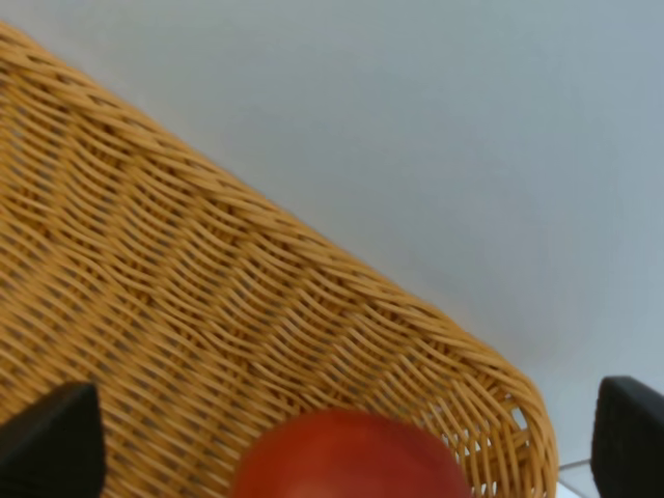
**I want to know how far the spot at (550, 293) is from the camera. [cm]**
Approx. 21.1 cm.

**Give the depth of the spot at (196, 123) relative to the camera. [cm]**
Approx. 22.8 cm.

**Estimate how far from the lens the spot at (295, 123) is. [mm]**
Approx. 210 mm.

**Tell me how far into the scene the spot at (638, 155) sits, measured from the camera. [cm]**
Approx. 18.0 cm.

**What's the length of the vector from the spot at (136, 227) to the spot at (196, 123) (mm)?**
Approx. 44 mm.

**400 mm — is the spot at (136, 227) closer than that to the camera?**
Yep.

